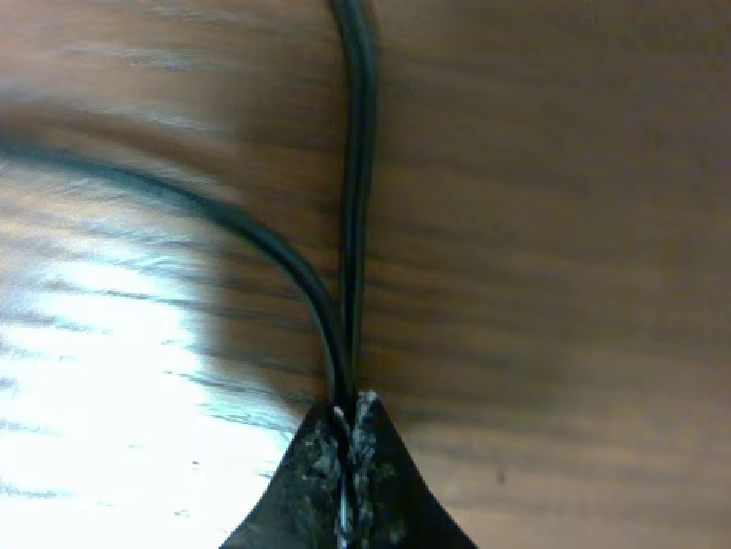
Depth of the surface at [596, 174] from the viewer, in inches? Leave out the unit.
3.5

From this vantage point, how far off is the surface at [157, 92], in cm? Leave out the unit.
7.6

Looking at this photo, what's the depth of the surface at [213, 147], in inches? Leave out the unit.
3.1

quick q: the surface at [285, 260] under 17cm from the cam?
yes

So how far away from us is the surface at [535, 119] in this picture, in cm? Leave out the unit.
8.5

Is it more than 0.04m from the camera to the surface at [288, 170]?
yes

